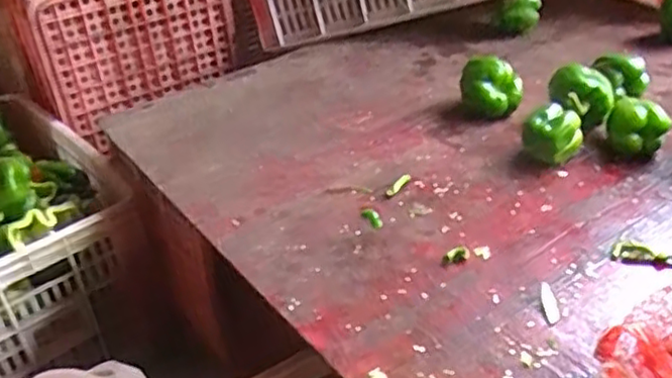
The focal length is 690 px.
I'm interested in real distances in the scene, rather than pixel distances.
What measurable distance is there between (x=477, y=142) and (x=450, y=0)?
377mm

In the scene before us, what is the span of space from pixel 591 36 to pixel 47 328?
98.6 centimetres

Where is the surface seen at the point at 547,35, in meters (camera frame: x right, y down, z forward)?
(0.364, -0.263, 1.191)

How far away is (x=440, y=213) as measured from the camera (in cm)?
80.7

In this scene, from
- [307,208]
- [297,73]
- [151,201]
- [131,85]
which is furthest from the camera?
[131,85]

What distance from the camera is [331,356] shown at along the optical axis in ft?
2.102

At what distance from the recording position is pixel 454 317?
66.4 cm

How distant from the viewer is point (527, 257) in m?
0.726

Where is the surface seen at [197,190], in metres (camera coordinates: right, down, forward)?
(-0.177, 0.002, 0.883)

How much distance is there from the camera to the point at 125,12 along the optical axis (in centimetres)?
119.1

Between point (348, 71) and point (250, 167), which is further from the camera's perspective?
point (348, 71)

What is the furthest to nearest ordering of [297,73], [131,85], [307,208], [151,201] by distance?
[131,85]
[297,73]
[151,201]
[307,208]

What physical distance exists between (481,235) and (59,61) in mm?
813

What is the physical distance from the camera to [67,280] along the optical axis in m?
0.978

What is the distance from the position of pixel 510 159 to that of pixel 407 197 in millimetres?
152

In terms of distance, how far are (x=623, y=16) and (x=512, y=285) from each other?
717 mm

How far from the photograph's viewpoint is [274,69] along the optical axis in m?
1.181

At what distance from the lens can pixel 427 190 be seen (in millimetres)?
848

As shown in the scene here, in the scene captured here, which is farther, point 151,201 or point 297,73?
point 297,73

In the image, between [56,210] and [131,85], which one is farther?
[131,85]

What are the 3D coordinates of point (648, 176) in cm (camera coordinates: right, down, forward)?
(37.6, -1.5, 83.2)

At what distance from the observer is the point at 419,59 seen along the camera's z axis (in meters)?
1.145

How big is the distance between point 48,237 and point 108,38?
422mm
